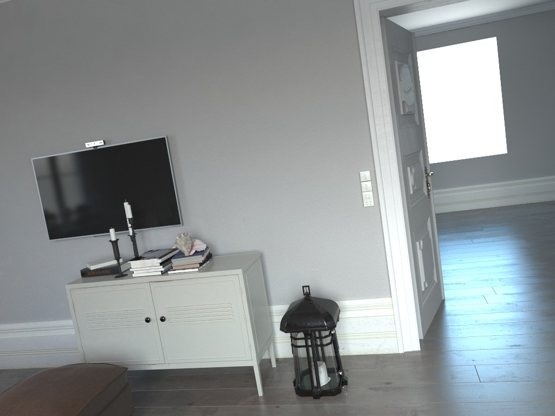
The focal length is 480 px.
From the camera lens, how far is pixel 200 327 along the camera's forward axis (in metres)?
2.77

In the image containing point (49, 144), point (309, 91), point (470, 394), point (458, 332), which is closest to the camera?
point (470, 394)

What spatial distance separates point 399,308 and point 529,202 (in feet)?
16.5

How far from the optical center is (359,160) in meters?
2.93

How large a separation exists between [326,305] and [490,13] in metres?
5.82

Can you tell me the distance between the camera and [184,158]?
3.19 meters

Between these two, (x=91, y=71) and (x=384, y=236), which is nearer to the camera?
(x=384, y=236)

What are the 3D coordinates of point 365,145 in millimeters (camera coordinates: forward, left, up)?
(2909, -533, 360)

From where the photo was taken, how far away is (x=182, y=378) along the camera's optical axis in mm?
3129

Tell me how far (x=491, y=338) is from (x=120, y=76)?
116 inches

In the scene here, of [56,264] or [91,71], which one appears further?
[56,264]

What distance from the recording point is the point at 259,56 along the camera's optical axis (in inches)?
117

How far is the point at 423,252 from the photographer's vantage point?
3.30 m

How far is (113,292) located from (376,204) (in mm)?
1680

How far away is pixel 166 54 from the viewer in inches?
122

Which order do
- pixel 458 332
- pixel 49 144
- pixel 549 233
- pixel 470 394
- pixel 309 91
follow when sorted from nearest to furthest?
pixel 470 394 < pixel 309 91 < pixel 458 332 < pixel 49 144 < pixel 549 233

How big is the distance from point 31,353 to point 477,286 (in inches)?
141

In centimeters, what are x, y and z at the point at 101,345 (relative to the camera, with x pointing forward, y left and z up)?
(295, 108, -86)

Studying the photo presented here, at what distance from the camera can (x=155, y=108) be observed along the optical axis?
3.18 metres

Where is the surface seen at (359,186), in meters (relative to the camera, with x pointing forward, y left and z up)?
(2.96, -0.50, 0.11)

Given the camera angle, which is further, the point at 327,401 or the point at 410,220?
the point at 410,220

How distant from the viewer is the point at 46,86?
334 cm

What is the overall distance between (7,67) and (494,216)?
587 cm
